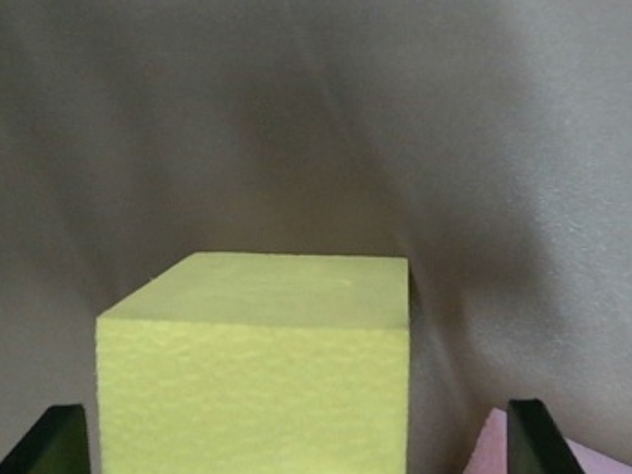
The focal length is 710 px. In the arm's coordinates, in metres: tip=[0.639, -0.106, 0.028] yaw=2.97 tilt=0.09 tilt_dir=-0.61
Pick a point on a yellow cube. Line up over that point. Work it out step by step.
Yellow cube: pixel (254, 419)
Going straight down, the gripper lands at: (299, 416)
Gap right in the picture ~ -0.002 m
Gap up in the picture ~ 0.017 m
Picture right, in the arm's axes = (cos(yaw), sin(yaw)) = (cos(2.97), sin(2.97)) = (-0.985, 0.171)
Picture up, in the arm's axes = (-sin(yaw), cos(yaw)) = (-0.171, -0.985)
Move = gap right * picture right + gap up * picture up = -0.002 * (-0.985, 0.171) + 0.017 * (-0.171, -0.985) = (-0.001, -0.017) m
New position = tip + move = (0.639, -0.106) + (-0.001, -0.017) = (0.638, -0.123) m
Distance to move = sqrt((-0.001)**2 + (-0.017)**2) = 0.017 m
Lined up to begin with (within 0.02 m)? 0.017 < 0.02, so yes
